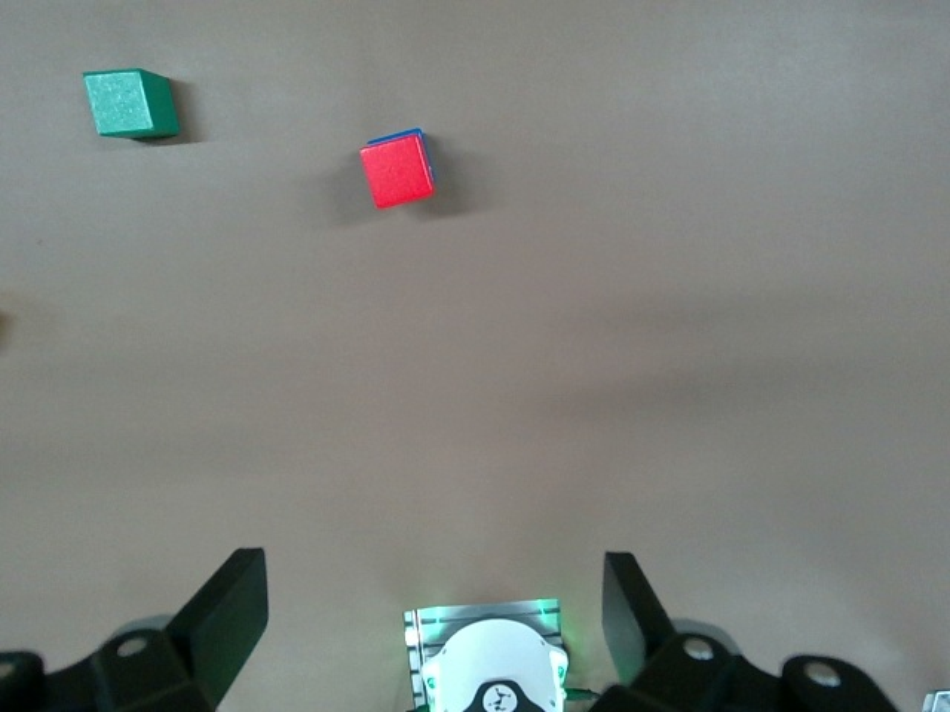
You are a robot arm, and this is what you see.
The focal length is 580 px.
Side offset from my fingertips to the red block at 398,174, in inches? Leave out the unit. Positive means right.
-2.1
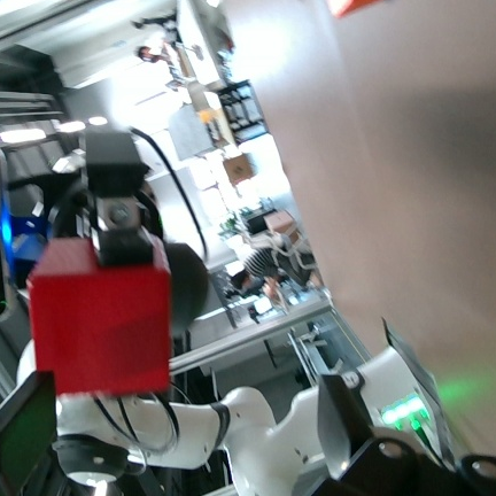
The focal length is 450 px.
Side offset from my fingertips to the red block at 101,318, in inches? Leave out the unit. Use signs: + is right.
-1.7
